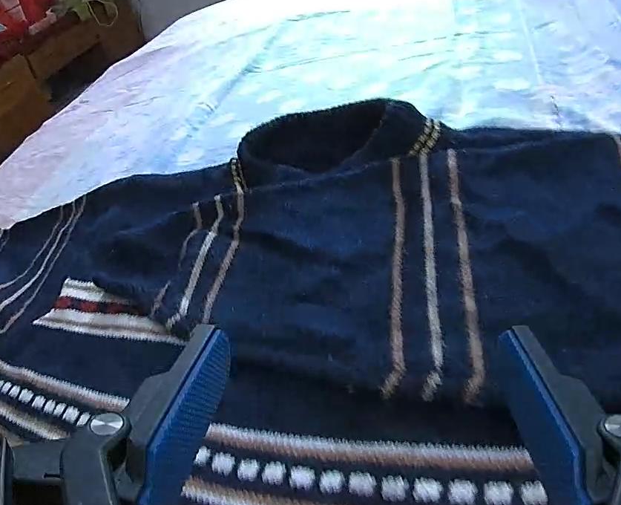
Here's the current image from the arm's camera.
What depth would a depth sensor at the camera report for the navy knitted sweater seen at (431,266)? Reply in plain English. The navy knitted sweater seen at (431,266) appears at a camera distance of 0.22 m.
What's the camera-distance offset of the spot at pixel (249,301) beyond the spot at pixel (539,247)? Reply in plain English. The depth offset of the spot at pixel (249,301) relative to the spot at pixel (539,247) is 0.04 m.
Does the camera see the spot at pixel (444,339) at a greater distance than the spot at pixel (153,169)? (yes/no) No.
